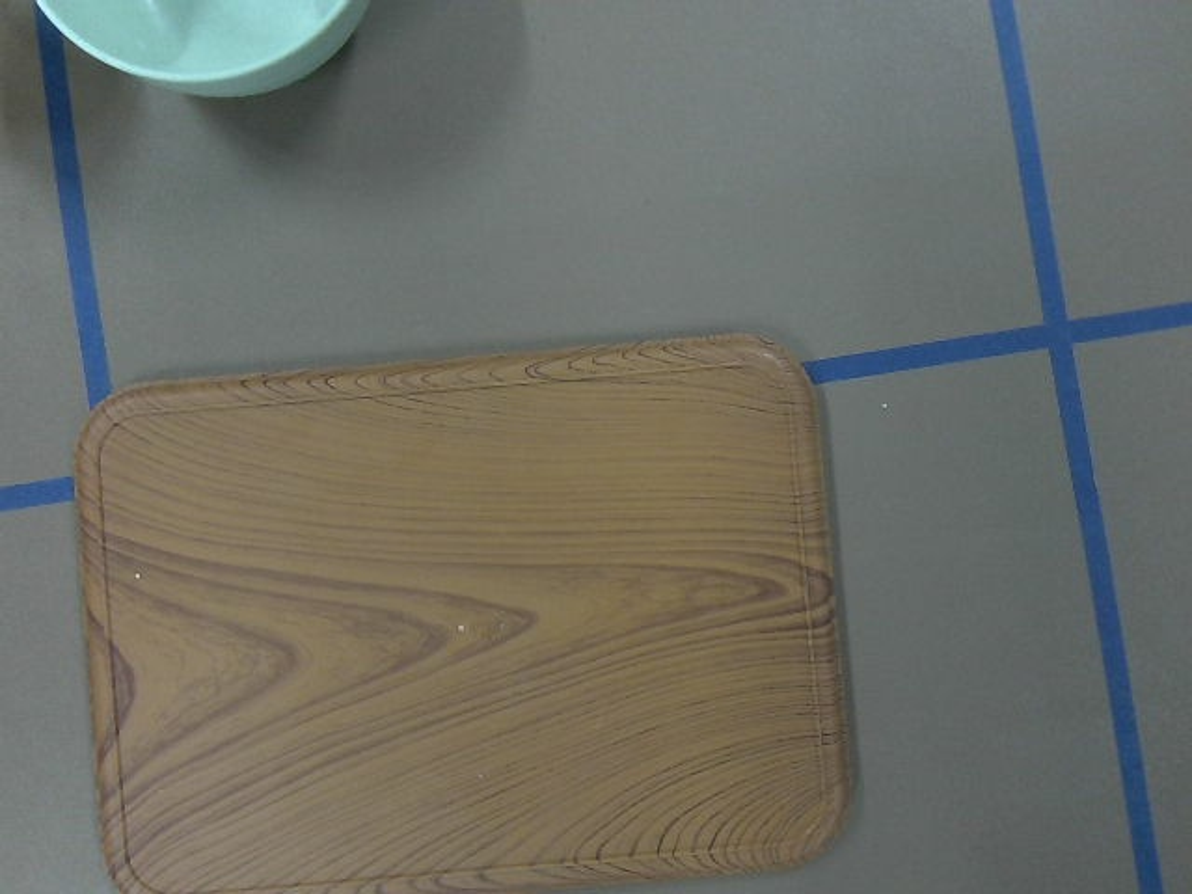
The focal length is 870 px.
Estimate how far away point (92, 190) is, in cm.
35.9
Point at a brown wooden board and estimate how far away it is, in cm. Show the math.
Location: (474, 624)
Opposite edges: (90, 658), (833, 595)
Size in the image = √((833 − 90)² + (658 − 595)²) = 746 px
True size ≈ 29.9 cm
Depth = focal length × true size ÷ size in the image = 870 × 29.9 ÷ 746 = 34.9 cm
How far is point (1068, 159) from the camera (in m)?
0.37
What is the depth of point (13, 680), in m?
0.35
